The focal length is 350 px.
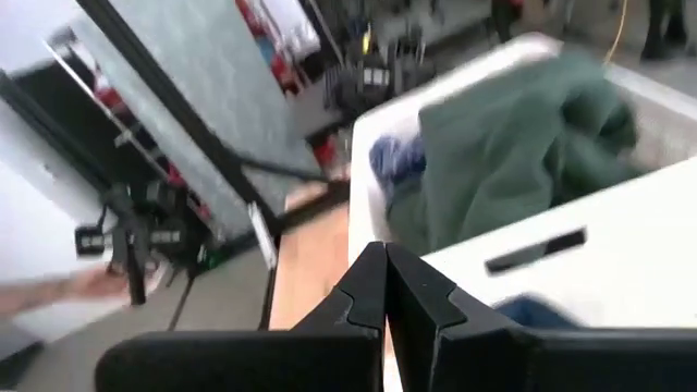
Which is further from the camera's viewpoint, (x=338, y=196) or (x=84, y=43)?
(x=84, y=43)

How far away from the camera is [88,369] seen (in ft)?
9.12

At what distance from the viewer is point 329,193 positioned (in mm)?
897

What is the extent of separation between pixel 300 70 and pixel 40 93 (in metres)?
1.80

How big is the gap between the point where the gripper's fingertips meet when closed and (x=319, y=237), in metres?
0.70

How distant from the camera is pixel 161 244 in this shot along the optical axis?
2.867 feet

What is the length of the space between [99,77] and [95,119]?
342 millimetres

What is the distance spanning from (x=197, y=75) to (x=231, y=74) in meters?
0.25

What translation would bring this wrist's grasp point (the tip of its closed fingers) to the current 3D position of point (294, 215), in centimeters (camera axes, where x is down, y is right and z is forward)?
(2.8, -16.4, 80.7)

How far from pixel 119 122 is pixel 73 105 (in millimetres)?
298

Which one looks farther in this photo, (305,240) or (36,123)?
(36,123)

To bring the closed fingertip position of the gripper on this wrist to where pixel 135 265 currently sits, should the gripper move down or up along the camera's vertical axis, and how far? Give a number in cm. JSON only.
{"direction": "down", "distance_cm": 13.7}

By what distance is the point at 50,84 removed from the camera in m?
2.50

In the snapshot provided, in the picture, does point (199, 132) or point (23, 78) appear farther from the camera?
point (23, 78)

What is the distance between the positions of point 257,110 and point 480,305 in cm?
286.0

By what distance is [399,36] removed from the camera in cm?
62.0

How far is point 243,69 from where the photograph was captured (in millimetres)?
2594

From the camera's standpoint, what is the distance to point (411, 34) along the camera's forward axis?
619mm

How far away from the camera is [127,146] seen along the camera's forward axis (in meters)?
2.81

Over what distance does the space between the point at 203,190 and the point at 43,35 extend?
1.56 m

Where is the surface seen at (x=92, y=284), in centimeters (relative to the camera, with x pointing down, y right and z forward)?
(19.5, -58.3, 77.8)

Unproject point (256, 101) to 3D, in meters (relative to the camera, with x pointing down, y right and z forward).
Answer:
(-0.732, -0.748, 2.707)

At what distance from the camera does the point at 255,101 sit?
270.2 cm

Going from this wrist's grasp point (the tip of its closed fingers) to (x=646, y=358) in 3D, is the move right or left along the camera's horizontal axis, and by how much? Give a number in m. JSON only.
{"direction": "right", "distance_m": 0.018}

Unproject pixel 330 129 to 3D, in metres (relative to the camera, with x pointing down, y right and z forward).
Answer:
(-0.250, -0.086, 1.301)
